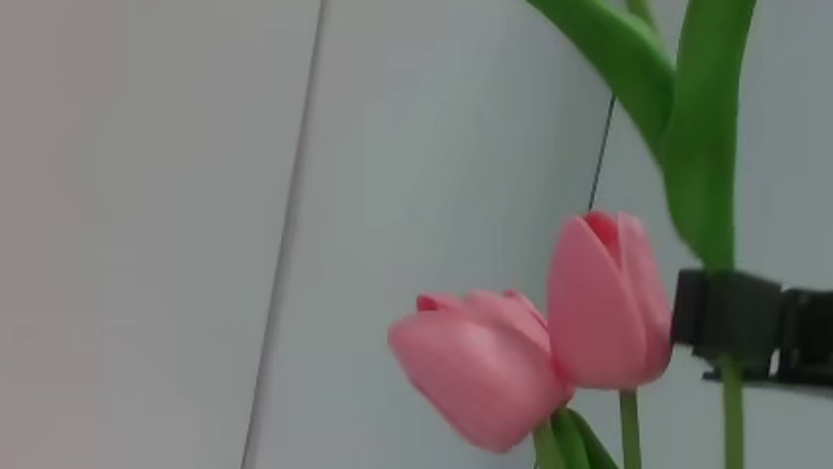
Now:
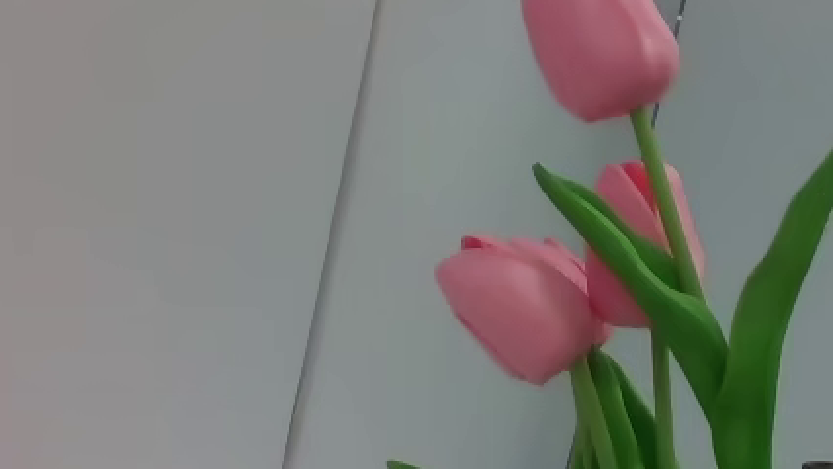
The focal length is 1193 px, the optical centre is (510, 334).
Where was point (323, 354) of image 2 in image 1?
[272, 404]
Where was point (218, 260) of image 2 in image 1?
[156, 314]
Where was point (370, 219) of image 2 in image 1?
[317, 263]
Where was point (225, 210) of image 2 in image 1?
[163, 262]
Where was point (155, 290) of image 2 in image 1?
[90, 349]
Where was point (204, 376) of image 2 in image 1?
[145, 435]
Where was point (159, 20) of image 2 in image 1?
[85, 69]
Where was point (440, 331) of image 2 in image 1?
[394, 373]
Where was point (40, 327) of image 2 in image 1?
out of view
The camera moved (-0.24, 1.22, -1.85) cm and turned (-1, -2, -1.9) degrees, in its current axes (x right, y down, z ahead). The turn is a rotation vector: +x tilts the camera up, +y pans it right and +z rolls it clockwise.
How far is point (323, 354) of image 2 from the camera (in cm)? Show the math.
In image 1: (272, 404)
Lens distortion: small
With the camera's turn undone = (272, 404) rotated by (1, 2, 1.9) degrees = (313, 376)
Disparity in y = 376 - 354 = 22 px
Pixels from centre = 376 - 334 = 42 px
Depth = (focal length × move down - pixels from centre × move ahead) / disparity = (1193 × 1.22 - 42 × (-1.85)) / 22 = (1455.46 - (-77.7)) / 22 = 1533.16 / 22 = 69.7 cm
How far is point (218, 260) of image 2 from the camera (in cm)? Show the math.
In image 1: (156, 314)
Lens distortion: small
With the camera's turn undone = (156, 314) rotated by (1, 2, 1.9) degrees = (202, 283)
Disparity in y = 283 - 260 = 23 px
Pixels from centre = 283 - 334 = -51 px
Depth = (focal length × move down - pixels from centre × move ahead) / disparity = (1193 × 1.22 - (-51) × (-1.85)) / 23 = (1455.46 - 94.35) / 23 = 1361.11 / 23 = 59.2 cm
